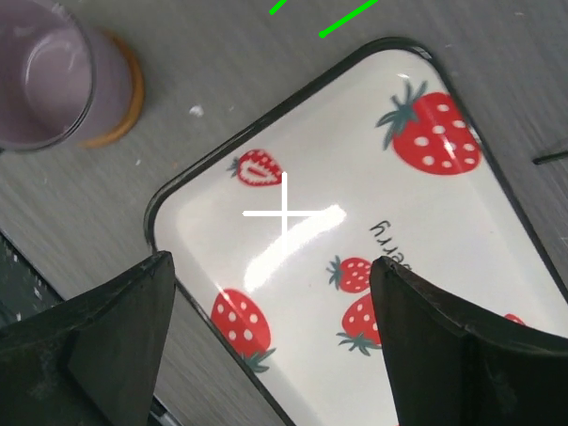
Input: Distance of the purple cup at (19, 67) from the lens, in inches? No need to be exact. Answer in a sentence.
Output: From the viewpoint of this photo, the purple cup at (19, 67) is 11 inches away.
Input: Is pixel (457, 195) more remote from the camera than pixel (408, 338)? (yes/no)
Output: yes
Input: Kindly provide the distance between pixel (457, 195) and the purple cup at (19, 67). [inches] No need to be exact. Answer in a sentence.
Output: Measured in 3D, the distance from pixel (457, 195) to the purple cup at (19, 67) is 14 inches.
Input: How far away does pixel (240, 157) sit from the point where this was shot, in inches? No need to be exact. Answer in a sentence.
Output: The photo places pixel (240, 157) at a depth of 13 inches.
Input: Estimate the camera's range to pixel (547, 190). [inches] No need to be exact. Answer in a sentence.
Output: In this image, the depth of pixel (547, 190) is roughly 13 inches.
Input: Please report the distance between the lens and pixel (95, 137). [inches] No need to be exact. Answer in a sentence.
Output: Looking through the camera, pixel (95, 137) is about 12 inches away.
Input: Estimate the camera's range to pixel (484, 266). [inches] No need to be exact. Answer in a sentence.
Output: The z-distance from the camera to pixel (484, 266) is 14 inches.
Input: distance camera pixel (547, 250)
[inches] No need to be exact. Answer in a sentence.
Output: Along the camera's viewing axis, pixel (547, 250) is 14 inches out.
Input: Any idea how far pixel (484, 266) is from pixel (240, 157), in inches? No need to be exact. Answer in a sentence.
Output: The Euclidean distance from pixel (484, 266) to pixel (240, 157) measures 9 inches.
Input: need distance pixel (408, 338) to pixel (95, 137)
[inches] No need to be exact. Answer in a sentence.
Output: A straight line from pixel (408, 338) to pixel (95, 137) would be 11 inches long.
